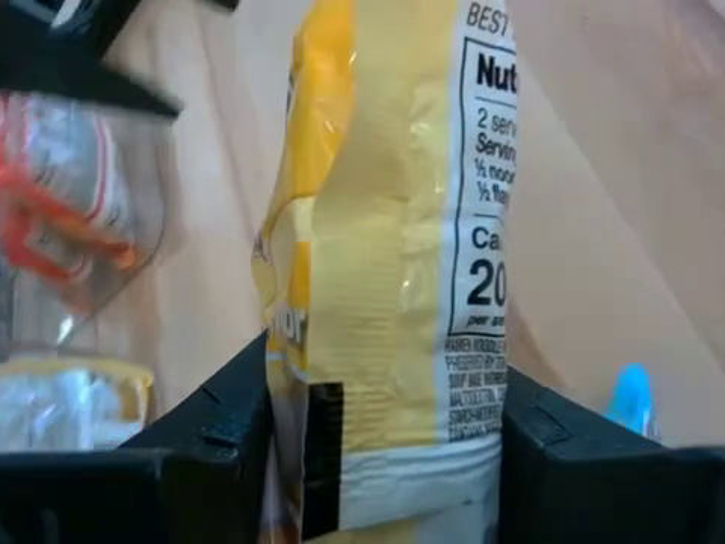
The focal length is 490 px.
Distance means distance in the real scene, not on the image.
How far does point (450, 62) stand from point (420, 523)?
61mm

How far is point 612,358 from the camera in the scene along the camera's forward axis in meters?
0.16

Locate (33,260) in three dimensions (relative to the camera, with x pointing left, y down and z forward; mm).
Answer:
(222, -8, 311)

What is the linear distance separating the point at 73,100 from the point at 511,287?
16.0cm

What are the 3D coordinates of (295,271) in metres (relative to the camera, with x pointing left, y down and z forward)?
(0.009, 0.000, 0.063)

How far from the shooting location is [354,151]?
6.4cm

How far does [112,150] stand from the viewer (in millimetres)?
342

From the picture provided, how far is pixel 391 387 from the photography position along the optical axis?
63 millimetres

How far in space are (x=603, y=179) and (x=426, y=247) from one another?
0.14 m

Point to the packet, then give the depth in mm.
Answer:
(391, 438), 62 mm

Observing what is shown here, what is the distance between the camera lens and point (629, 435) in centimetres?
6.6

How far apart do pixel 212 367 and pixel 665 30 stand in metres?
0.26

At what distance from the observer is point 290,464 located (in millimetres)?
67

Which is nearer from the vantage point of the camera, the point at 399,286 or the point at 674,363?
the point at 399,286

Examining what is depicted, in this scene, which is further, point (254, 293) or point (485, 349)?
point (254, 293)

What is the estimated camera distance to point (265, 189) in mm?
283

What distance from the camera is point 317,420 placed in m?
0.06

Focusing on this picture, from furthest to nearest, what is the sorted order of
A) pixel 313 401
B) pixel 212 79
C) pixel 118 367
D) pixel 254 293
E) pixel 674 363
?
pixel 212 79
pixel 118 367
pixel 254 293
pixel 674 363
pixel 313 401
